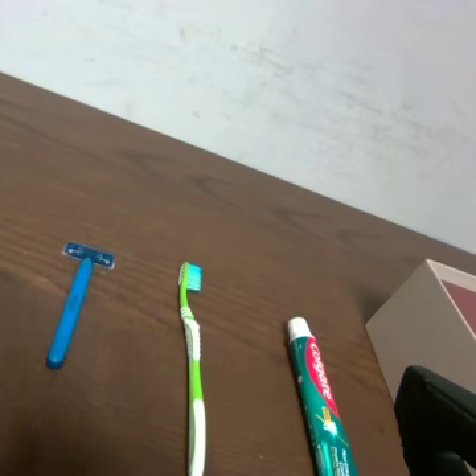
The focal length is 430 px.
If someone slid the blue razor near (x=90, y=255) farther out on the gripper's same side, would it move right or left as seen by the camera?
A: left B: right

A

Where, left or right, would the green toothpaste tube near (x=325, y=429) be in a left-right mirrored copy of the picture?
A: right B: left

B

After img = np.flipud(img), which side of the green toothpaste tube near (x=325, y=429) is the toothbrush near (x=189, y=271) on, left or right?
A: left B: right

A

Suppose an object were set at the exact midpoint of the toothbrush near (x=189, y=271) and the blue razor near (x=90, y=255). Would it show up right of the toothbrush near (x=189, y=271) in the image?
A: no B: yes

A

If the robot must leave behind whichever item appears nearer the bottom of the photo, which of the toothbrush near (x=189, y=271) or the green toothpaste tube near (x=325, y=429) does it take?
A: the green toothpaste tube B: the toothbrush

B

